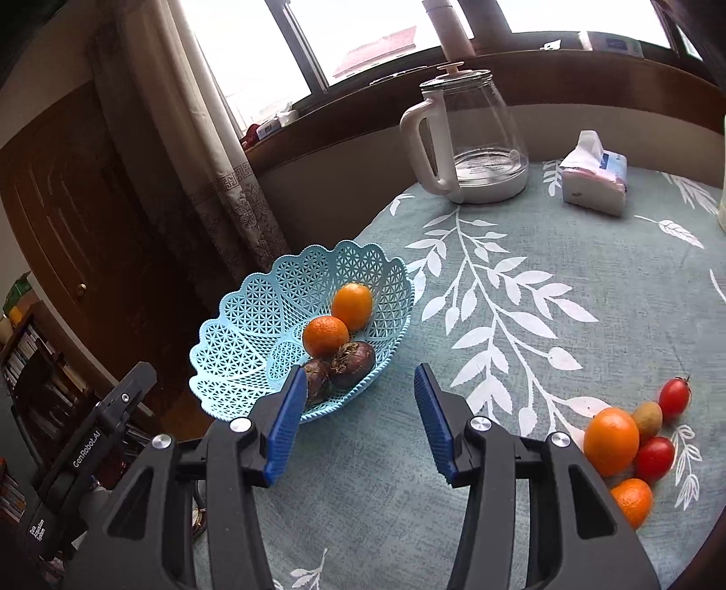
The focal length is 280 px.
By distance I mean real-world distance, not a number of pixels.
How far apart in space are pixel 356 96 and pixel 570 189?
52.7cm

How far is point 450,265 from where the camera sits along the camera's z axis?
28.7cm

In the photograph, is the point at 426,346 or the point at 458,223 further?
the point at 458,223

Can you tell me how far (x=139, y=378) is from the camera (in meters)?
0.139

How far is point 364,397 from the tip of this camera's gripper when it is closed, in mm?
97

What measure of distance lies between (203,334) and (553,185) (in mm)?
508

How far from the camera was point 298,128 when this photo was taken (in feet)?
2.256

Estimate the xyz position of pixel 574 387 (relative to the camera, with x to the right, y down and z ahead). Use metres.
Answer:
(0.150, 0.062, 0.147)

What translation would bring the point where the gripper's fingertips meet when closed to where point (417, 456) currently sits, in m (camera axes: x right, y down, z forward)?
(0.037, 0.069, 0.034)

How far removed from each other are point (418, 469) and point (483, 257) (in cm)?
21.8

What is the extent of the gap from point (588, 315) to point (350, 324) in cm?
21.5

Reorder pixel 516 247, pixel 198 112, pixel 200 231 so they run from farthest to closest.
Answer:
pixel 200 231 > pixel 198 112 > pixel 516 247

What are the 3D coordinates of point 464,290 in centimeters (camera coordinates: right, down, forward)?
(9.9, -0.9, 25.4)

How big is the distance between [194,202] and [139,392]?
3.302 ft

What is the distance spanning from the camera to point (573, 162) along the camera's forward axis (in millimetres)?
259

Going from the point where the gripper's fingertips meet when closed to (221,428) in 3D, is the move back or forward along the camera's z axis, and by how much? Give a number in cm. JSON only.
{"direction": "back", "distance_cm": 5.8}

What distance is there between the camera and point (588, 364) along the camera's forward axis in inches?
5.96

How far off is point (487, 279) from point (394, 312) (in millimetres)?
100

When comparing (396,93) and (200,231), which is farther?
(200,231)

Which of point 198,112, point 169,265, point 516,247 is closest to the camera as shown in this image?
point 516,247

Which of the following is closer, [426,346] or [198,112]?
[426,346]

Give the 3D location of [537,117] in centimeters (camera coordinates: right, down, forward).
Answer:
(35.0, -36.1, 38.2)

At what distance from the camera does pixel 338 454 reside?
0.598ft

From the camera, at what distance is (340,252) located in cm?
30.5

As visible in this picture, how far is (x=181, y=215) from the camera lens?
1093 millimetres

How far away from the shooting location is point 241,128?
0.926 meters

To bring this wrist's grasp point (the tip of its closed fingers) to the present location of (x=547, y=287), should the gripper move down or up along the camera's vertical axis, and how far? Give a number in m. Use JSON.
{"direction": "up", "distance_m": 0.048}
